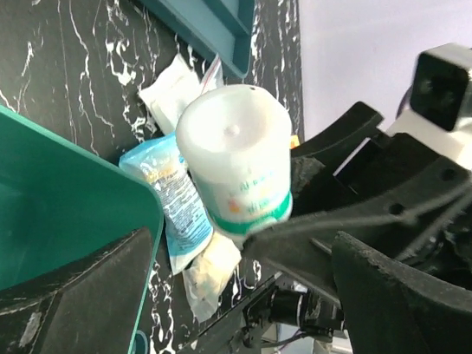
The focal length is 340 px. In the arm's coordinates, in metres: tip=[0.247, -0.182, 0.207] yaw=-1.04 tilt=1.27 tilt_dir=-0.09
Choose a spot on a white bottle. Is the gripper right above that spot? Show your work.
White bottle: at (235, 130)
Spot straight below the gripper: (5, 221)
Offset right in the picture: about -0.019 m (measured parallel to the ground, though from here the point appears right of the landing spot)
Offset up in the picture: about 0.043 m
Picture right, in the arm's axes = (cos(yaw), sin(yaw)) = (cos(-1.04), sin(-1.04)) = (0.506, -0.862)
Picture up, in the arm's axes = (-sin(yaw), cos(yaw)) = (0.862, 0.506)
Move = offset right * picture right + offset up * picture up = -0.019 * (0.506, -0.862) + 0.043 * (0.862, 0.506) = (0.027, 0.038) m
Target = tip + move = (0.247, -0.182) + (0.027, 0.038) = (0.274, -0.144) m
Length of the move = sqrt(0.027^2 + 0.038^2) = 0.047 m
Lined up (within 0.02 m)? 0.047 >= 0.02, so no
